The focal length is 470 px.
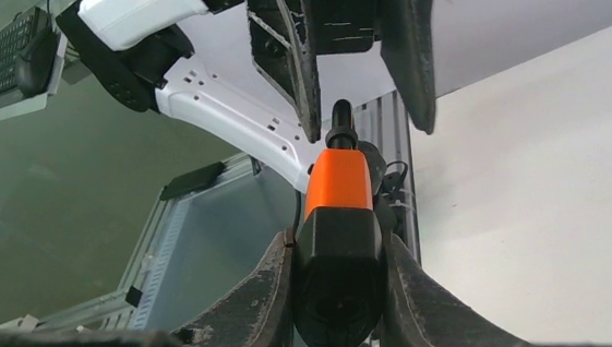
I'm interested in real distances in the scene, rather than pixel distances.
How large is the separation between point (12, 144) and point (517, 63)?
1275mm

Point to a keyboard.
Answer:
[12, 57]

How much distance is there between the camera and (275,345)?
0.249 feet

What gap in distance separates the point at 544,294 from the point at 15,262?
5.397 ft

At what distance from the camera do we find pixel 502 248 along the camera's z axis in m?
0.489

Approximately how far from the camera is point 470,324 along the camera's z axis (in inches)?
3.00

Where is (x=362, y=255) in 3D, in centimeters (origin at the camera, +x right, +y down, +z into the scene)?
(1.3, 1.9, 10.7)

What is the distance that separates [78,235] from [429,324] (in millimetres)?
1630

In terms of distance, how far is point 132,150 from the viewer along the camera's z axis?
133.1 cm

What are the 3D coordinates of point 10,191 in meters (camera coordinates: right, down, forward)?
(-0.846, 0.053, 1.422)

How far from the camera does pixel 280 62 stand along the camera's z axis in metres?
0.218

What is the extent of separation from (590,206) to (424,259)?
186 mm

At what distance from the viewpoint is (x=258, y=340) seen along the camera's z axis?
70mm

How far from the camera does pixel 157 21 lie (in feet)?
1.408

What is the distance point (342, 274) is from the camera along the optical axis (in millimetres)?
107

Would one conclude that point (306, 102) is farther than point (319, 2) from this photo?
No

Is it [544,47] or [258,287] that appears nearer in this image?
[258,287]

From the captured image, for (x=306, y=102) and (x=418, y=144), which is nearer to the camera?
(x=306, y=102)
